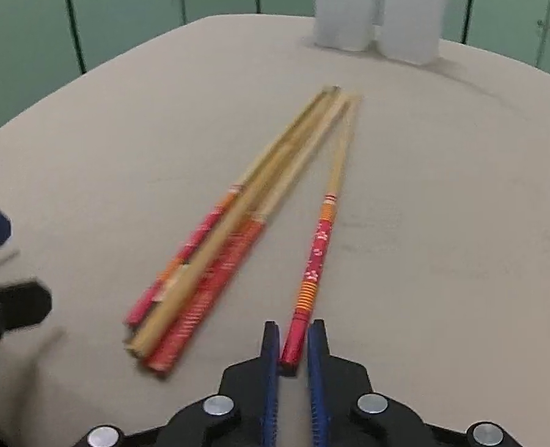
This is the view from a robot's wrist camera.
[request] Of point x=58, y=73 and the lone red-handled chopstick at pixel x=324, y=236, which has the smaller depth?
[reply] the lone red-handled chopstick at pixel x=324, y=236
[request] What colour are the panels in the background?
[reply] They are a muted green.
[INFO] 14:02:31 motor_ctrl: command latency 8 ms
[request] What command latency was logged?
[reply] 8 ms
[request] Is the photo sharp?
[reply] No, it's a little soft and blurry.
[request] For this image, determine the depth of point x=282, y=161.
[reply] 20.0 centimetres
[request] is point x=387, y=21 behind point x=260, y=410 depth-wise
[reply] yes
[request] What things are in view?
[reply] Chopsticks, a table, whitish containers, green panels, black gripper fingers
